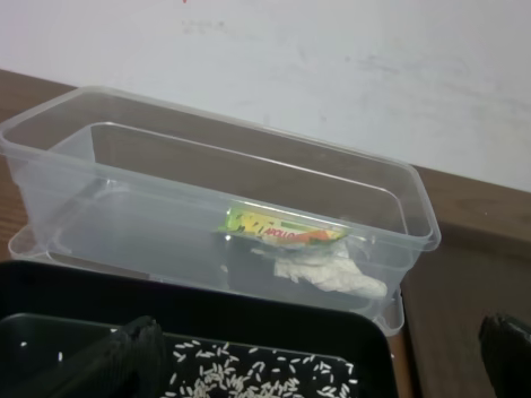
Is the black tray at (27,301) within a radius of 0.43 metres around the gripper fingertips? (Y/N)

Y

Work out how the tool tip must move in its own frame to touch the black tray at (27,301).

0.193 metres to the left, then 0.091 metres down, then 0.116 metres forward

